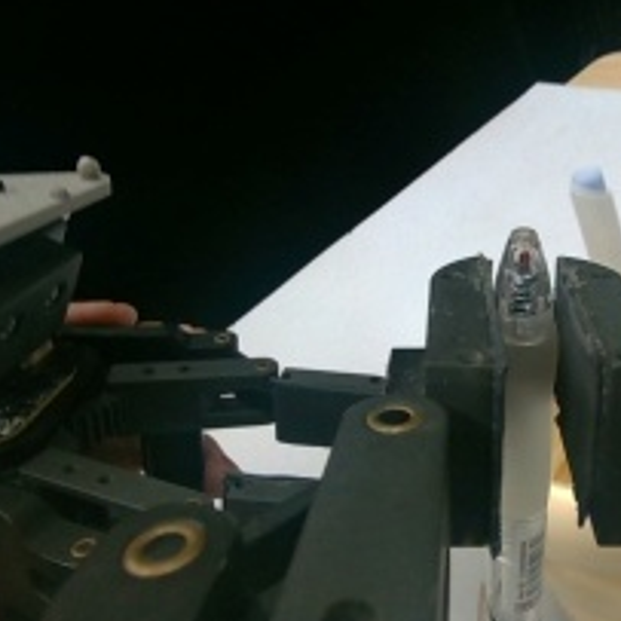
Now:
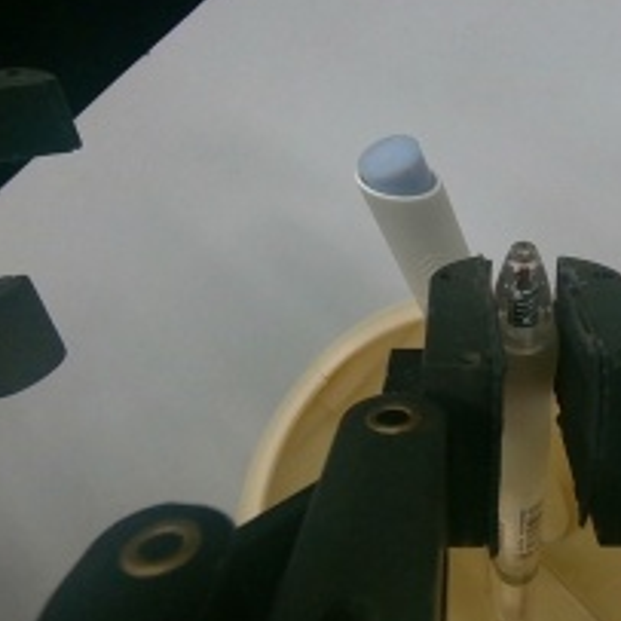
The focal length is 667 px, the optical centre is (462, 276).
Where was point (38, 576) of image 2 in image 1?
hidden
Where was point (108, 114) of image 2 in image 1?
[319, 273]
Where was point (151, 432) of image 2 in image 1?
hidden
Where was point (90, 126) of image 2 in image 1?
[304, 281]
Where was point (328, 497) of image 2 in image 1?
on the gripper
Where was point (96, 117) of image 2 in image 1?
[309, 275]
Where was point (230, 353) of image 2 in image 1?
hidden
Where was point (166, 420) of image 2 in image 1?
hidden
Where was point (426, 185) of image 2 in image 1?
[606, 191]
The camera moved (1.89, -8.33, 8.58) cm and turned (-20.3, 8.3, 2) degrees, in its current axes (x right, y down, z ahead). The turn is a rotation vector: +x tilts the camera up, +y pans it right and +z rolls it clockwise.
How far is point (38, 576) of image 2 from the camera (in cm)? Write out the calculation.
In image 1: hidden, so can't triangulate
Depth: about 26.0 cm
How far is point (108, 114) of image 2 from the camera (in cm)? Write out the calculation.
In image 1: (319, 273)
Lens distortion: small
Corrected for the turn = (319, 273) rotated by (20.3, -8.3, -2) degrees = (195, 27)
Shift in x = 195 - 108 = 87 px
Pixels from centre = 195 - 462 = -267 px
Depth = (focal length * move right - pixels from centre * move ahead) / shift = (667 * 1.89 - (-267) * 8.58) / 87 = (1260.63 - (-2290.86)) / 87 = 3551.49 / 87 = 40.8 cm
